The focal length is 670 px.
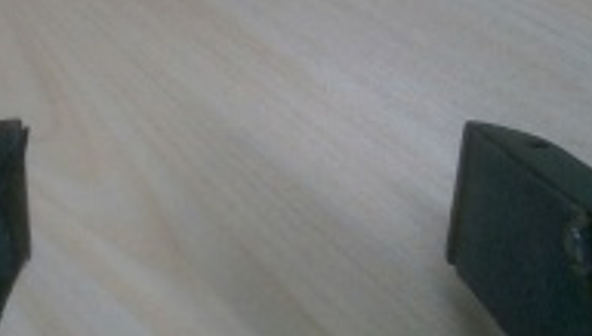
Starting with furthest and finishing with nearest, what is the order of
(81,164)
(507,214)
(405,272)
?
(81,164)
(405,272)
(507,214)

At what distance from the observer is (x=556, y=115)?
0.13m

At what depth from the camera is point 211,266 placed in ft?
0.44

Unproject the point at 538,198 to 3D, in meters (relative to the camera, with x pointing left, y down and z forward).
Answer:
(-0.027, 0.003, 0.082)

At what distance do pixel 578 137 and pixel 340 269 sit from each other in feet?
0.16

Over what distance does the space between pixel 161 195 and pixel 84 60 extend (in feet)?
0.14

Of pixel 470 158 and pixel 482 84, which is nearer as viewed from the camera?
pixel 470 158

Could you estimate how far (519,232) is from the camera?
3.39 inches

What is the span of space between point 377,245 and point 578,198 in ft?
0.18

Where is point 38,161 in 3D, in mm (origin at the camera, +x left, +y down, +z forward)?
(60, -1, 150)

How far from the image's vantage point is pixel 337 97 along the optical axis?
140 millimetres

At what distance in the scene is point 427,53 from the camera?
13.9cm

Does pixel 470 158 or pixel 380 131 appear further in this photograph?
pixel 380 131

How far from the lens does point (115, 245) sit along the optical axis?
5.46 inches

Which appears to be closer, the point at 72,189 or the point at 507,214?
the point at 507,214

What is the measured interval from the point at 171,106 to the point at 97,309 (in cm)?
4.6

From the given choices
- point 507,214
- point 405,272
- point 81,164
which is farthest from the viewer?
point 81,164

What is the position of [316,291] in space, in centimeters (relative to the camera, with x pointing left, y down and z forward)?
(-0.3, 2.2, 12.8)

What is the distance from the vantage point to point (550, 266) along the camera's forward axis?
82 mm

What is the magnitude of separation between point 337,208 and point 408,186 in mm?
14

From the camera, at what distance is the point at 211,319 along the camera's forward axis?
12.9cm

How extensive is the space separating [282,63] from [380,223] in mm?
41

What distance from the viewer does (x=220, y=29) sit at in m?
0.15
